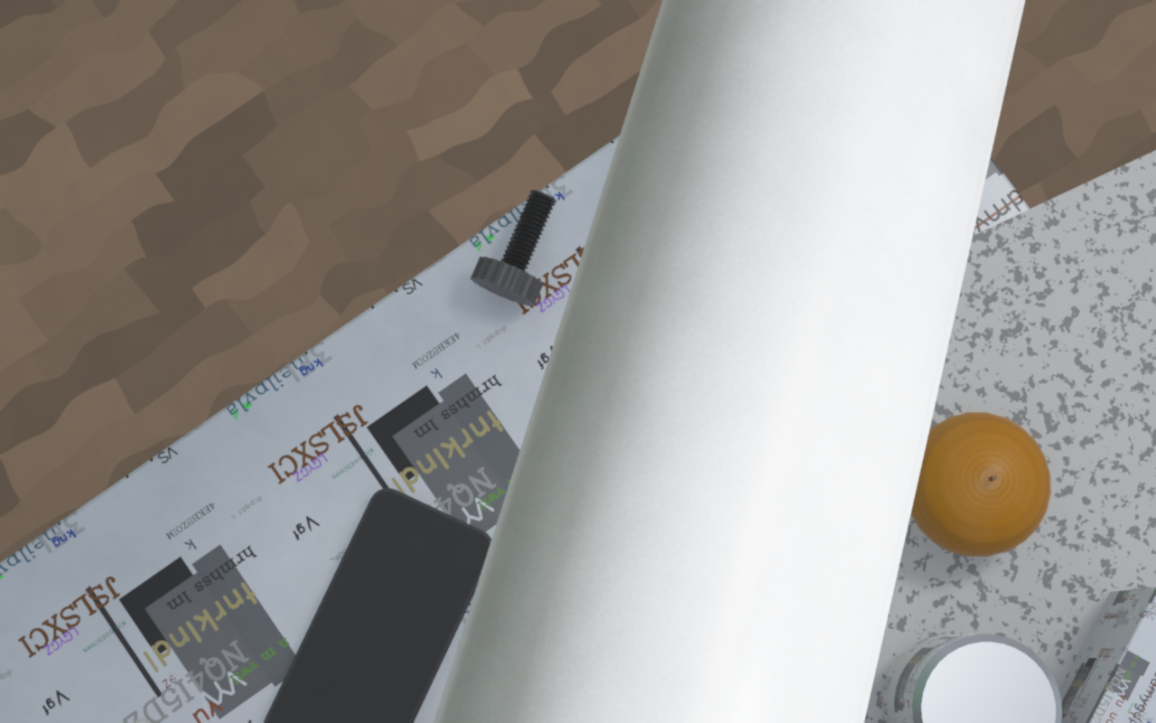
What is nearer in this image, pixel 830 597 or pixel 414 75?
pixel 830 597

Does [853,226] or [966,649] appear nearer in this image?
[853,226]

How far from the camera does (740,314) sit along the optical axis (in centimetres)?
40.4

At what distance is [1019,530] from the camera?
3.493ft

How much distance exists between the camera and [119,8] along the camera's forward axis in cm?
185.8

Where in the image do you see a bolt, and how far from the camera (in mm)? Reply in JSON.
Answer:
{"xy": [517, 256], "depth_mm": 1119}

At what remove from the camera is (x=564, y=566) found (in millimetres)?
387

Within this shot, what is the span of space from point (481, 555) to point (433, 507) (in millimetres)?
39

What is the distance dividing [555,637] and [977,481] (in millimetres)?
708

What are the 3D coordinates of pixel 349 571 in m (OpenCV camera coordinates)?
(-0.125, 0.114, 1.111)

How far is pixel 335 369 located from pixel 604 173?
0.613ft

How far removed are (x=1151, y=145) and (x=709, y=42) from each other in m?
1.491

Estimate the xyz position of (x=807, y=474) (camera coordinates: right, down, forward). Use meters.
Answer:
(0.044, 0.022, 0.394)

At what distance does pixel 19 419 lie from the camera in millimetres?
1806

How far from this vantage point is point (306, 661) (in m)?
1.104

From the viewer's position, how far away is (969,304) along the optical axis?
114.0 centimetres

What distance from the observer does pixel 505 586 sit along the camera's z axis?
397mm

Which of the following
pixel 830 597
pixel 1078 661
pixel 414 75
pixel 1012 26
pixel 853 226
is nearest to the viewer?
pixel 830 597
